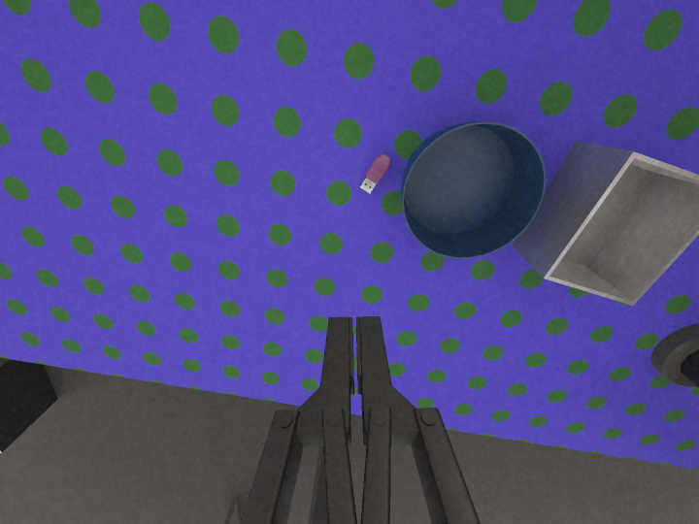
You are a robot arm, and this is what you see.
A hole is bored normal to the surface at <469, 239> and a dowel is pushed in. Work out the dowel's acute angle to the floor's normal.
~84 deg
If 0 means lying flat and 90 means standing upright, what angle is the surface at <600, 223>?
~0 deg
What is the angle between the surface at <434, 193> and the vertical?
~90 deg
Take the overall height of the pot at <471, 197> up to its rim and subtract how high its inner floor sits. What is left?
~49 mm
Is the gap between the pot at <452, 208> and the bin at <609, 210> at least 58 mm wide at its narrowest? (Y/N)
N
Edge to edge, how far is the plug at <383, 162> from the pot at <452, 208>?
~14 mm
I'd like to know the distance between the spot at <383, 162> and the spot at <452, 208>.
~87 mm
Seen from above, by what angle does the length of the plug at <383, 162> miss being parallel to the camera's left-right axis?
~59 deg
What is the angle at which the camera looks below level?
~62 deg
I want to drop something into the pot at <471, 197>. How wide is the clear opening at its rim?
~115 mm
